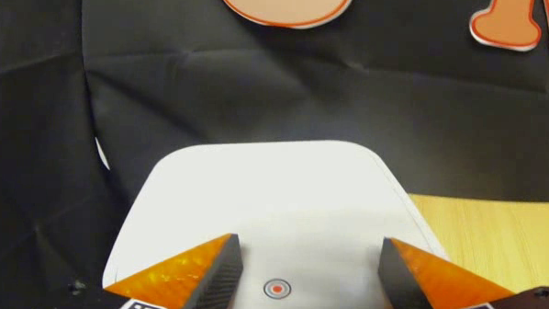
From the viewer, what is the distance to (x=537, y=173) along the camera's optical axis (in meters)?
0.45

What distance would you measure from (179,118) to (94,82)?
25.8 cm

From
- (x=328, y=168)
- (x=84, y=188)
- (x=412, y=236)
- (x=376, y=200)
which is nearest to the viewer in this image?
(x=412, y=236)

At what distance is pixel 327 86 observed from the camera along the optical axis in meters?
0.50

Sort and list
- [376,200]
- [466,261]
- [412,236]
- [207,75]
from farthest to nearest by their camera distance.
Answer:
1. [207,75]
2. [466,261]
3. [376,200]
4. [412,236]

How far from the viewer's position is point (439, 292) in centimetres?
9.5

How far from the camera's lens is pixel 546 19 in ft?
0.85

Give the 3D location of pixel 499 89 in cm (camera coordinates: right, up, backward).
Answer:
(37.9, 11.0, -37.8)

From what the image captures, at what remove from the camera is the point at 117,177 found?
0.77 meters

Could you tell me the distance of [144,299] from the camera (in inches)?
3.78

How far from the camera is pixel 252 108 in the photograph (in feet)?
1.91

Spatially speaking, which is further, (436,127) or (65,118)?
(65,118)

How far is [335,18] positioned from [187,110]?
39.0cm

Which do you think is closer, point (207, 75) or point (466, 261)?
point (466, 261)

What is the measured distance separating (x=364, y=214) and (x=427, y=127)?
347 mm

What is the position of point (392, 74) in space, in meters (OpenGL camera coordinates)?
(0.194, 0.146, -0.439)

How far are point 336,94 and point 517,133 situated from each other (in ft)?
1.20

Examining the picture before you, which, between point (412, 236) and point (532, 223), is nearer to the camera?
point (412, 236)

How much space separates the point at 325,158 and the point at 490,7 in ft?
1.20

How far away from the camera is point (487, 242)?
1.483ft

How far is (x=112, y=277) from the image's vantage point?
5.93 inches

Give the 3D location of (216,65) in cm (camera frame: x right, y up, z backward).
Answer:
(-11.8, 19.3, -54.3)

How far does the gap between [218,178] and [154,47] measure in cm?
45.2
